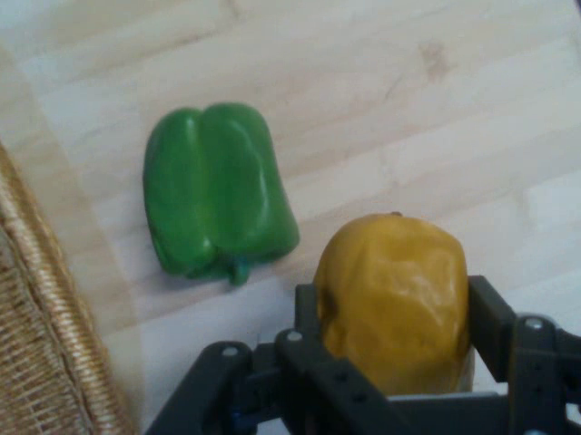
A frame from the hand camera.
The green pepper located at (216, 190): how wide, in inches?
~2.4 inches.
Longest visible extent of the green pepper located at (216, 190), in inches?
~3.5 inches.
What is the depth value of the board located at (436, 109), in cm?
~29.2 centimetres.
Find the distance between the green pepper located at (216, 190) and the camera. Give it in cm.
~24.4 centimetres.
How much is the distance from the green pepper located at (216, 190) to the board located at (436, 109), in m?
~0.128 metres.
